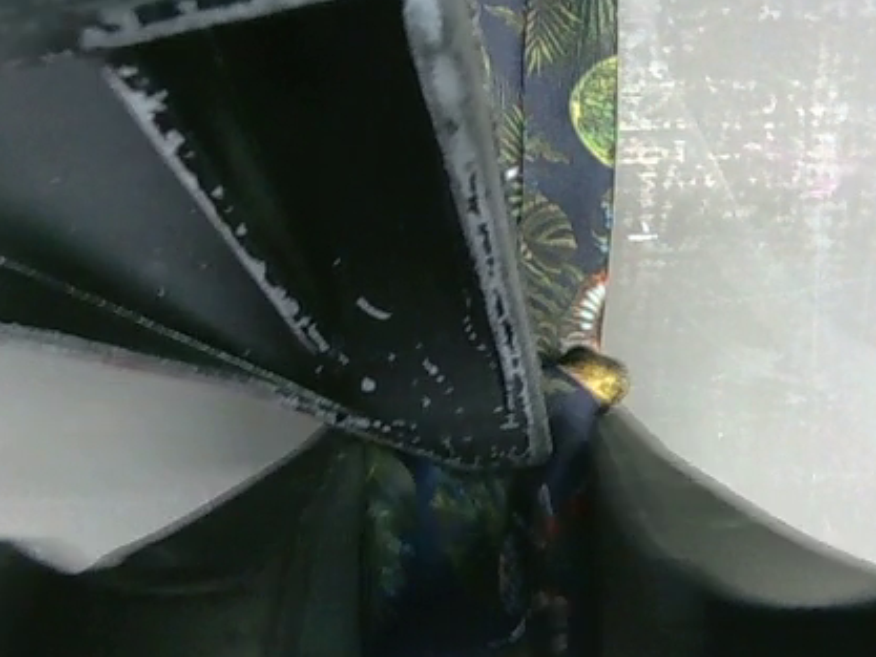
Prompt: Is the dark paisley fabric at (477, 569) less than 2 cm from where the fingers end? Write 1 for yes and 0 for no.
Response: 0

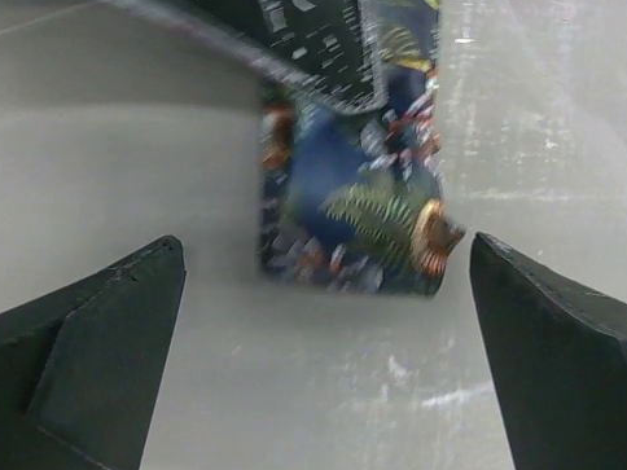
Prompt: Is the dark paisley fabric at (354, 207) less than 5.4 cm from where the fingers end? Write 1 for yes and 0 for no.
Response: 1

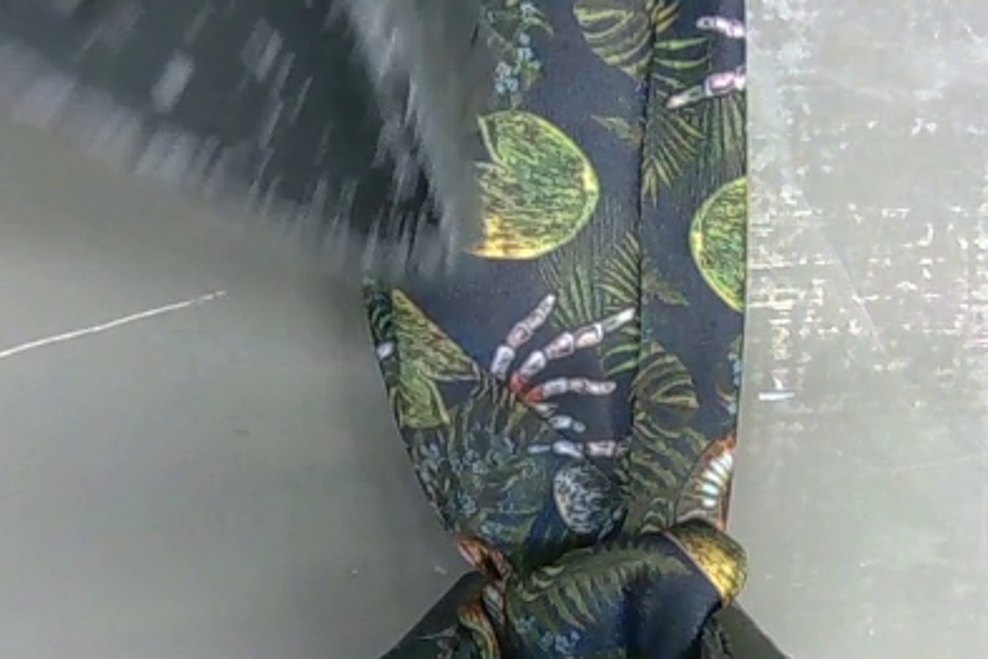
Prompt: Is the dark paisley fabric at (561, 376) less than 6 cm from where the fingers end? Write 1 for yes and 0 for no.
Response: 1

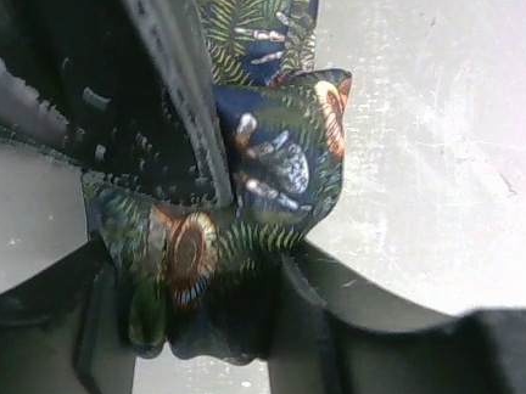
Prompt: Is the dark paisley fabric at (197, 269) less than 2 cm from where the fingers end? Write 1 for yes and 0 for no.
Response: 0

